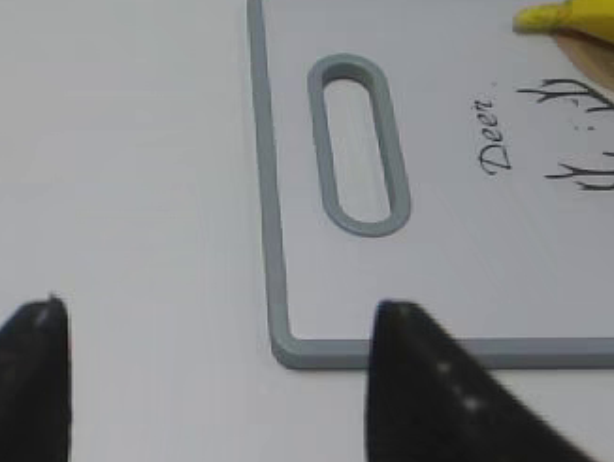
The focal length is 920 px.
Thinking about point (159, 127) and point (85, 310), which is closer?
point (85, 310)

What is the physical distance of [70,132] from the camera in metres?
0.45

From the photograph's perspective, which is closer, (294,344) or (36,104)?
(294,344)

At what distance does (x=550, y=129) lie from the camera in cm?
46.2

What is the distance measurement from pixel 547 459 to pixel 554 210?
0.36 m

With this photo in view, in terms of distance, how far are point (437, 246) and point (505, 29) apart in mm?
150

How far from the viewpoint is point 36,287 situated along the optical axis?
39.4cm

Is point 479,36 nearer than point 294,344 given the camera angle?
No

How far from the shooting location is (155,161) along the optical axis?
43.9cm

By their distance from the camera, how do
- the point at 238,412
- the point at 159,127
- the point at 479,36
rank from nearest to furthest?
the point at 238,412 → the point at 159,127 → the point at 479,36

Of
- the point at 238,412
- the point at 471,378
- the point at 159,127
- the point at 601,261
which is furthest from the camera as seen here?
the point at 159,127

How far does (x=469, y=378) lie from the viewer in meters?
0.10

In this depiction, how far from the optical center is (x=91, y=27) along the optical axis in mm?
490

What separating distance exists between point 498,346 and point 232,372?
0.353 feet

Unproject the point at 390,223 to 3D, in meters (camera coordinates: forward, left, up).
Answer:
(0.422, -0.037, 0.004)

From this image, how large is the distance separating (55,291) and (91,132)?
0.298 feet

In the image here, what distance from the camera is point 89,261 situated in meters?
0.40

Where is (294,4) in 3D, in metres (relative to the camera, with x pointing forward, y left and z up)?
(0.504, 0.006, 0.125)

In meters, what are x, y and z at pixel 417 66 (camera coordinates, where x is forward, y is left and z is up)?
(0.481, -0.057, 0.085)

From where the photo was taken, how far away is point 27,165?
1.417 ft

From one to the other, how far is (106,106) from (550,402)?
0.24 metres

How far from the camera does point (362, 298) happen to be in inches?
15.74

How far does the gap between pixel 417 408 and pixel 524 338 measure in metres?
0.30
